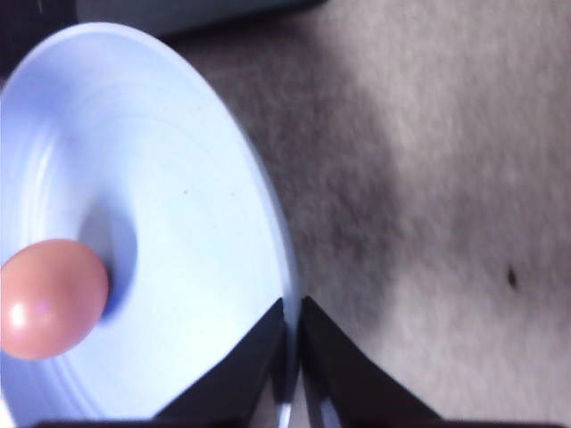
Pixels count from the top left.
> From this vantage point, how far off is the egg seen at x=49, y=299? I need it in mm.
The distance from the camera to the egg seen at x=49, y=299 is 156 mm.
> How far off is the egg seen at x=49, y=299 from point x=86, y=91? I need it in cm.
As the crow flies, point x=86, y=91 to the egg seen at x=49, y=299 is 8.4 cm.
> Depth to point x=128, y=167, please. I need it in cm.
Point x=128, y=167 is at a depth of 17.2 cm.
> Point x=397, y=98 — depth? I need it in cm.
The estimated depth of point x=397, y=98 from the camera is 13.5 cm.
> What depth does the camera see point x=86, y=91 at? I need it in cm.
From where the picture was taken, point x=86, y=91 is about 16.7 cm away.
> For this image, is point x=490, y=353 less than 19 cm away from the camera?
Yes
